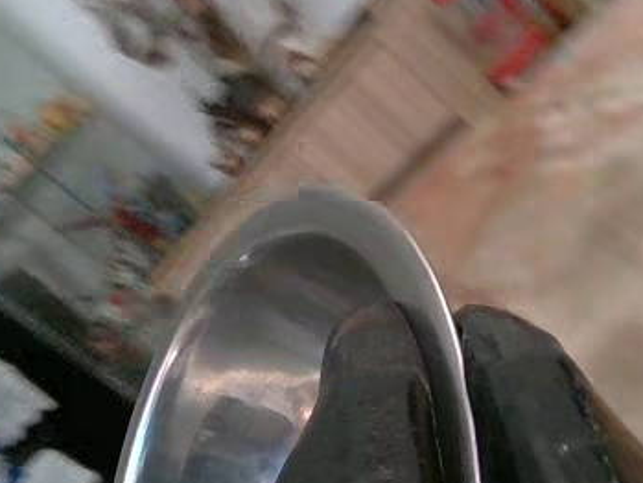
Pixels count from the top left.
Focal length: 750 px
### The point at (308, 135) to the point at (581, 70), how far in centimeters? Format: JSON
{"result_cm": 46.3}

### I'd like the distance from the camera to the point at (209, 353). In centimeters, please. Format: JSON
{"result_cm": 17.0}

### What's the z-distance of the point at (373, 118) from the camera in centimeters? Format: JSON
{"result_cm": 106.0}

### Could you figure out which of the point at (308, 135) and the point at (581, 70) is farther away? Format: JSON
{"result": "point at (308, 135)"}

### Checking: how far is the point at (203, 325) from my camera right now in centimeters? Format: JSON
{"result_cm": 16.9}

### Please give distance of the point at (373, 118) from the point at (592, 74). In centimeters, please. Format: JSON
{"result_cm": 41.1}

